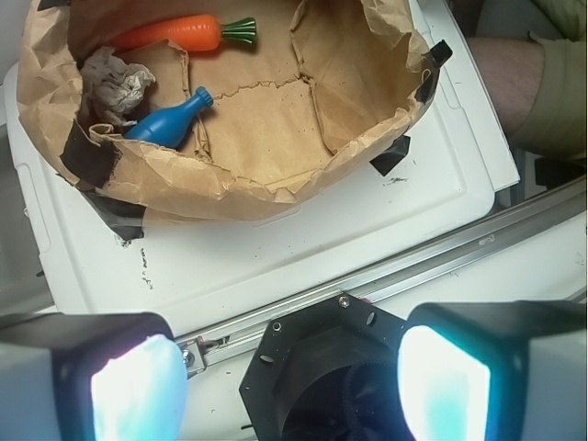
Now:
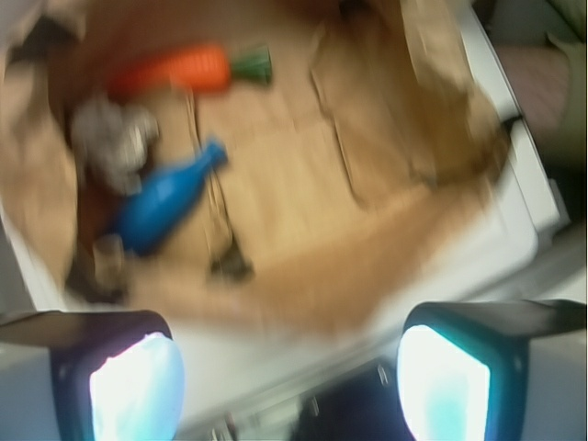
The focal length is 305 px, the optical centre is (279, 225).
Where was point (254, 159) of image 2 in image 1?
[238, 112]
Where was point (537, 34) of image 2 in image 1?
[522, 33]
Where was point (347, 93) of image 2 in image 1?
[323, 60]
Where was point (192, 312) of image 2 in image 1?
[161, 180]
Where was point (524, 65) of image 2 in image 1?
[497, 53]
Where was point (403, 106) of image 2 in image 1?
[372, 72]
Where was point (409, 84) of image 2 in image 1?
[377, 53]
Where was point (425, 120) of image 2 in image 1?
[390, 82]
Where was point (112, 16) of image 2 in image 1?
out of view
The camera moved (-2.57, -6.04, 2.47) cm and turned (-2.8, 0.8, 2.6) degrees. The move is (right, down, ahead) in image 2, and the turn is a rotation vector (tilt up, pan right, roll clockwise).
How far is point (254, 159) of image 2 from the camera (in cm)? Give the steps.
Match in image 1: (238, 112)
Lens distortion: small
Corrected for the turn = (238, 112) rotated by (2.8, -0.8, -2.6) degrees = (227, 97)
Shift in y = 97 - 159 = -62 px
Pixels from centre = 97 - 225 = -128 px
Depth = (focal length * move down - pixels from centre * move ahead) / shift = (305 * (-6.04) - (-128) * 2.47) / (-62) = (-1842.2 - (-316.16)) / (-62) = -1526.04 / (-62) = 24.6 cm
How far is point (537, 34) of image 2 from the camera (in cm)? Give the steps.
Match in image 1: (522, 33)
Lens distortion: too large to triangulate
Depth: about 40.9 cm
